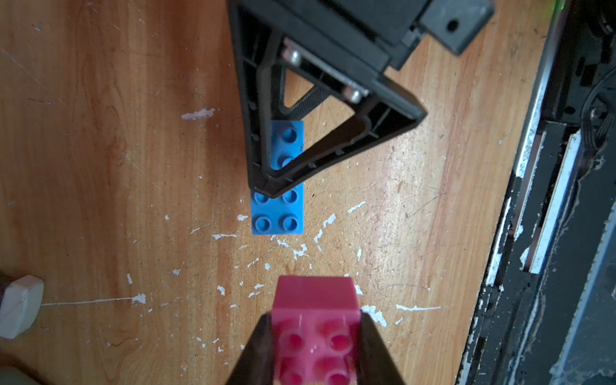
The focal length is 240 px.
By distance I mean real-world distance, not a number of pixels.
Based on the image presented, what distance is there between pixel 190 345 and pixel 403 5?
11.94 inches

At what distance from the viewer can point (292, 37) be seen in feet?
0.26

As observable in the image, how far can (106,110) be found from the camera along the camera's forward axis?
0.20 meters

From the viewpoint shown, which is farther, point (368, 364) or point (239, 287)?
point (239, 287)

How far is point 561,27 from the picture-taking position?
20.8 cm

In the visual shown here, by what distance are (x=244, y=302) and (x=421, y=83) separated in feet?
0.83

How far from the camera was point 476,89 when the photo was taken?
21.5cm

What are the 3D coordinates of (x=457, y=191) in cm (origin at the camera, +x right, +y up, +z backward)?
(14.6, 0.1, -23.3)

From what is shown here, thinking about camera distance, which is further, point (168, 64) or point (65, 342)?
point (65, 342)

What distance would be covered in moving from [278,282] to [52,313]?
0.903ft

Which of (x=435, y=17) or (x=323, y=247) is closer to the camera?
(x=435, y=17)

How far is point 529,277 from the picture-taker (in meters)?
0.26

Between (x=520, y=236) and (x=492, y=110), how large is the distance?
0.421 ft

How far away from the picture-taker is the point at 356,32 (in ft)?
0.25

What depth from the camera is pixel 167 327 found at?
24.2 cm

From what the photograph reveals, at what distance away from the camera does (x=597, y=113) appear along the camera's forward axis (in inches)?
8.89

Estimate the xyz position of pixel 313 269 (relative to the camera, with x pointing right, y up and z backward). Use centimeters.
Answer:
(0.5, -7.1, -24.0)
